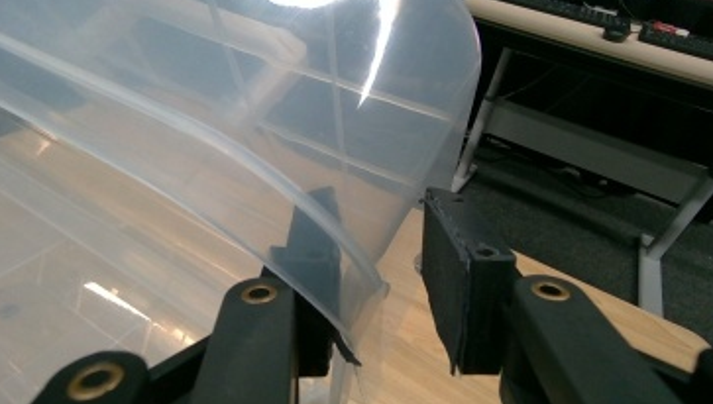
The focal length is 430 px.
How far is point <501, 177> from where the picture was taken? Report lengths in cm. around 192.1 centimeters
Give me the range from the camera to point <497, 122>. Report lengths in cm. around 168.6 centimeters
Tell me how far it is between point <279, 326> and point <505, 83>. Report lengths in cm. around 192.8 centimeters
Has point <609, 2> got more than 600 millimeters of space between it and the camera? yes
